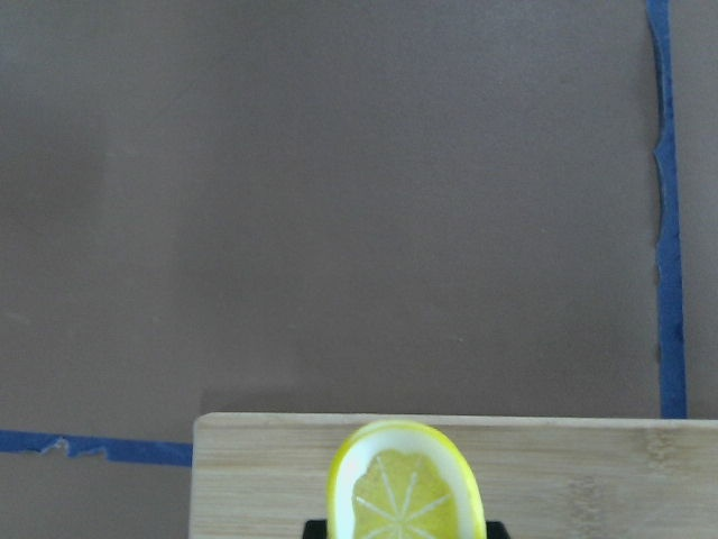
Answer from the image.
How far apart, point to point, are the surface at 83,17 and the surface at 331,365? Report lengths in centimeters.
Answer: 22.8
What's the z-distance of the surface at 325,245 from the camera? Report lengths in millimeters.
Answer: 243
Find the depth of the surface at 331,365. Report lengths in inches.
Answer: 9.2
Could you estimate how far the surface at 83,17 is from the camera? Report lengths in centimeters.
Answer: 27.7
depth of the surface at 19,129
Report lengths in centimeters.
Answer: 27.1
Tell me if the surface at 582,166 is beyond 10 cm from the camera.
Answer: Yes
